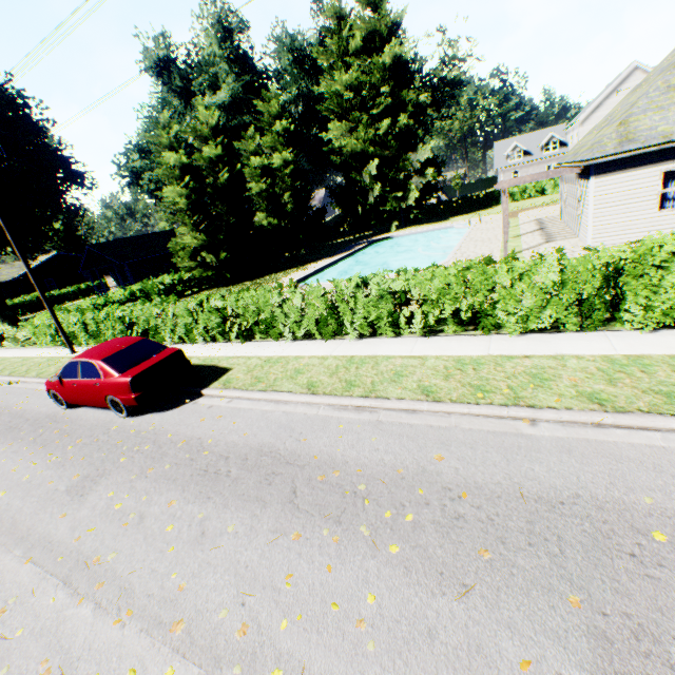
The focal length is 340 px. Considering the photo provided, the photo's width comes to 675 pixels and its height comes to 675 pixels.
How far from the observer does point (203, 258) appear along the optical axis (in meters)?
27.9

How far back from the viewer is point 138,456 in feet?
22.5

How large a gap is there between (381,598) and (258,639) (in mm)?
1265

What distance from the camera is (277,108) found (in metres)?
34.2

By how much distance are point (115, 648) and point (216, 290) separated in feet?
80.9

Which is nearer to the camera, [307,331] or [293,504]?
[293,504]

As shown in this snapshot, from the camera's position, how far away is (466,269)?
8.52 m

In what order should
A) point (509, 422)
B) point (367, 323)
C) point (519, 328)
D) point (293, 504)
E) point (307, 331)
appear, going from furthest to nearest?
point (307, 331) → point (367, 323) → point (519, 328) → point (509, 422) → point (293, 504)

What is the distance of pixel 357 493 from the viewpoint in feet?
15.6

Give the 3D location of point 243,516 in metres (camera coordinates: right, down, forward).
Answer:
(-1.35, 2.55, 4.81)

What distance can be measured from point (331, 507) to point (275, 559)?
927 mm

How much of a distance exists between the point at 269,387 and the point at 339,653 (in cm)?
568

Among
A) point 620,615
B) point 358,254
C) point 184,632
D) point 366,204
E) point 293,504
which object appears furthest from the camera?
point 366,204

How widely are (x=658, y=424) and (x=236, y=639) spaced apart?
5882 millimetres

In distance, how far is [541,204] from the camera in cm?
3312

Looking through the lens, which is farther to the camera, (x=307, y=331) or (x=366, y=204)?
(x=366, y=204)

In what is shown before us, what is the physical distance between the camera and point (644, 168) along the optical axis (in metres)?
12.7

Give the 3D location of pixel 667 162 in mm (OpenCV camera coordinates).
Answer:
(12070, -6392, 12359)

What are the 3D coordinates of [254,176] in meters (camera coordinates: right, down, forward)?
(-7.94, -15.43, 32.38)

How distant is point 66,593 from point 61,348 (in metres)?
18.0

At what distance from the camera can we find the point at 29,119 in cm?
2942

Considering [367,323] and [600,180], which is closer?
[367,323]

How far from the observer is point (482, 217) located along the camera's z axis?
3356 cm
